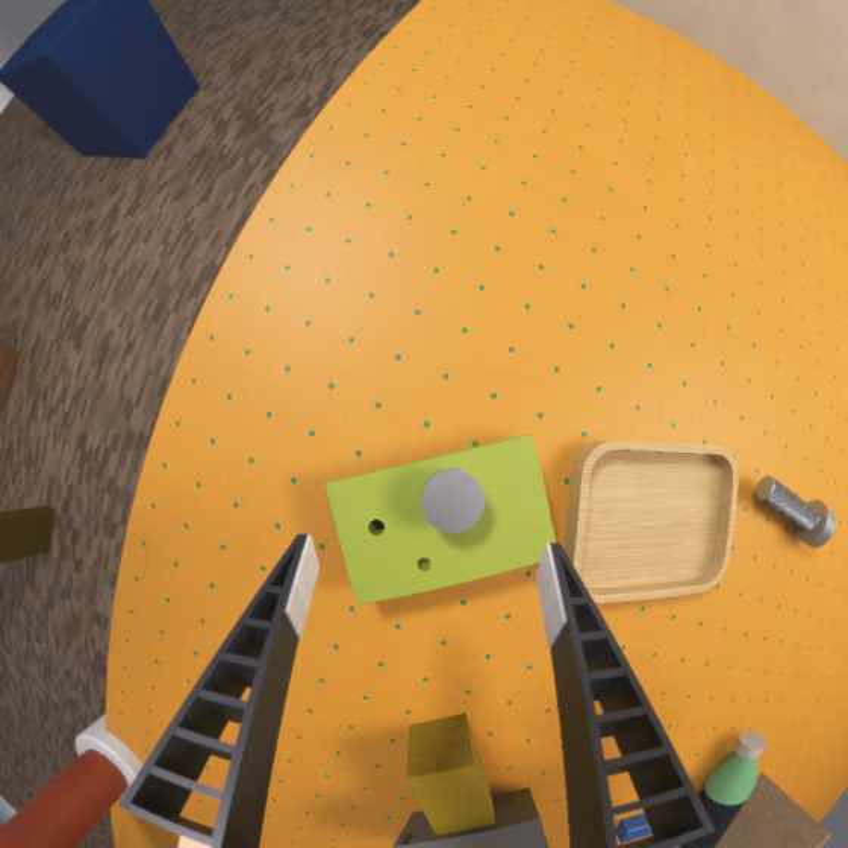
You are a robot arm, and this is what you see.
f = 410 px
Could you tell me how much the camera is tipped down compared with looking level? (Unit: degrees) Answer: 87
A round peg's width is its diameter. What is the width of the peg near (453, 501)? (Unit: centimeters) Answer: 3
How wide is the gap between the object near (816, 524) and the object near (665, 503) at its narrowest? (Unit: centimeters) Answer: 3
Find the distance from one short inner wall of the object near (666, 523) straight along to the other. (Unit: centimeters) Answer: 12
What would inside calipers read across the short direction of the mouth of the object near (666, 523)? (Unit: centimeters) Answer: 9
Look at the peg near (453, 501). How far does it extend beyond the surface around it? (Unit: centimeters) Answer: 2
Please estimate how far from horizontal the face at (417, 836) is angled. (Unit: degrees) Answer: 60
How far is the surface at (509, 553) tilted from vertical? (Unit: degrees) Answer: 90
